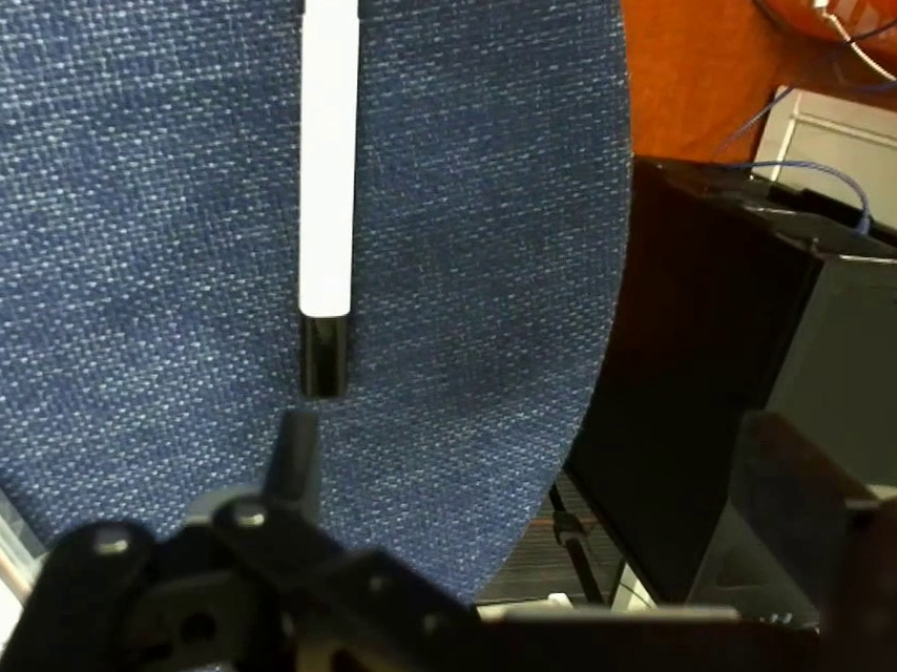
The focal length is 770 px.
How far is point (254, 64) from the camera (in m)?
0.247
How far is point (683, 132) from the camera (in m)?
1.063
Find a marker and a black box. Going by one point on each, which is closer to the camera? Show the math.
Marker: at (330, 152), depth ~ 25.2 cm
Black box: at (869, 352), depth ~ 73.2 cm
Depths: 25.2 < 73.2
Closer: marker
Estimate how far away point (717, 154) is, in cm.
108.7
